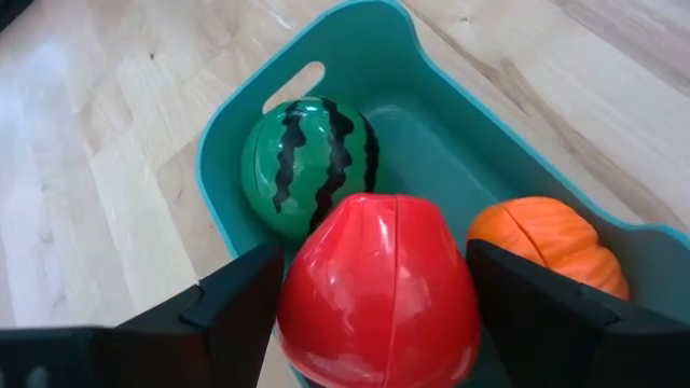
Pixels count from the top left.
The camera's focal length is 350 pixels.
The orange ball at pixel (544, 243) sits 0.098 m from the camera.
Point (210, 305) sits 0.066 m from the camera.
The estimated depth of point (605, 40) from the camera is 0.153 m.
Relative to the camera, point (239, 245) sits at a depth of 0.126 m.
For point (419, 61) versus point (215, 307), the deeper object is point (419, 61).
